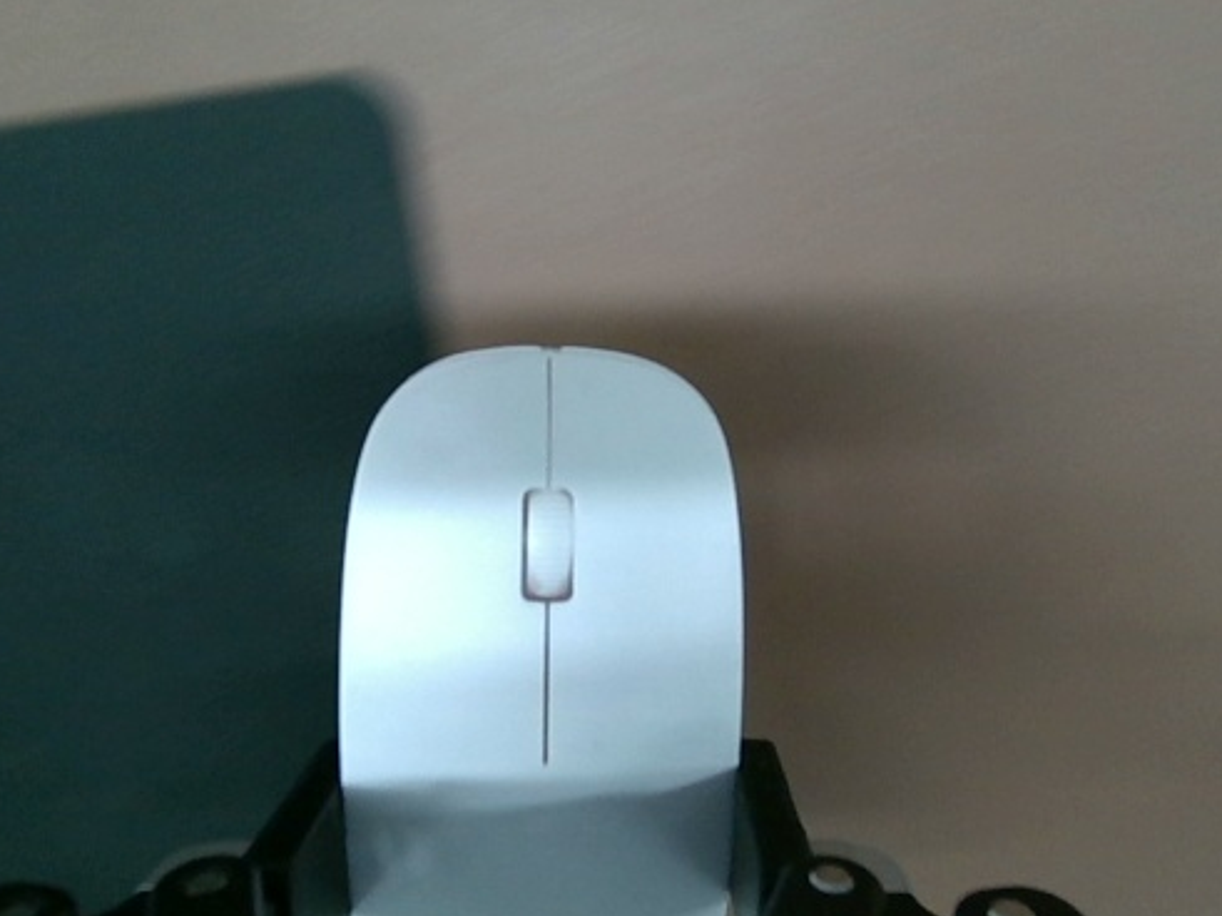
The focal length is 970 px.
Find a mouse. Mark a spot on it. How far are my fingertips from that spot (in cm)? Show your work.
Where the fingertips would meet: at (544, 788), depth ≈ 16.4 cm
Mouse: at (538, 635), depth ≈ 13.7 cm
Forward = object depth - fingertip depth = 13.7 - 16.4 = -2.7 cm
Right of the fingertips ≈ 0.1 cm
Down from the fingertips ≈ -3.2 cm
Total distance = sqrt(forward^2 + right^2 + down^2) = sqrt((-2.7)^2 + 0.1^2 + (-3.2)^2) = 4.2 cm
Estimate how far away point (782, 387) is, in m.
0.19
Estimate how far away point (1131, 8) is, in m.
0.17
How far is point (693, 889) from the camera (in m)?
0.14
